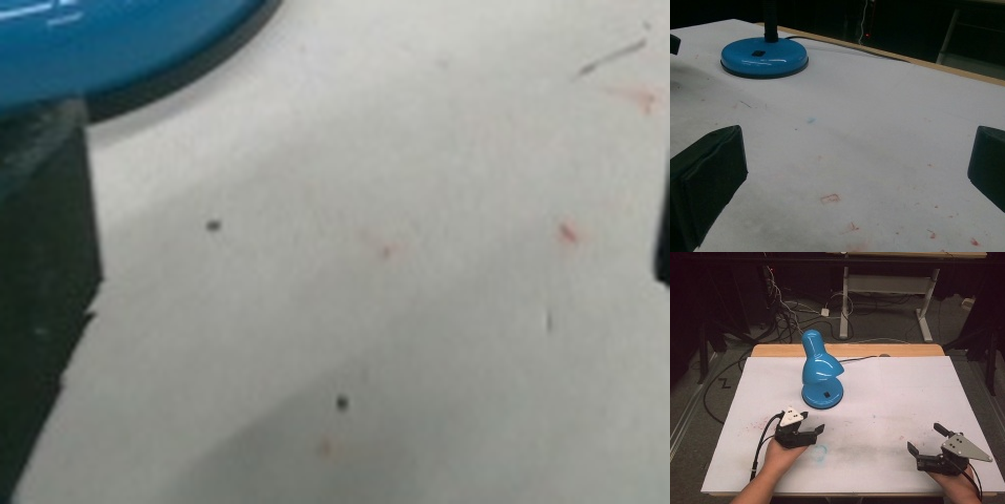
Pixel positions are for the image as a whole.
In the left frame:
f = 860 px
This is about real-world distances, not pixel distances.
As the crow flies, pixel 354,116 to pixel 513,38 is 4.5 cm.
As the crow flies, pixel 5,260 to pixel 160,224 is 7.5 cm.
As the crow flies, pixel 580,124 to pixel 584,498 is 7.8 cm.
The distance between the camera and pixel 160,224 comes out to 14.8 cm.
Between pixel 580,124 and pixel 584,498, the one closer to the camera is pixel 584,498.
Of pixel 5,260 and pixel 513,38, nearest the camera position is pixel 5,260.
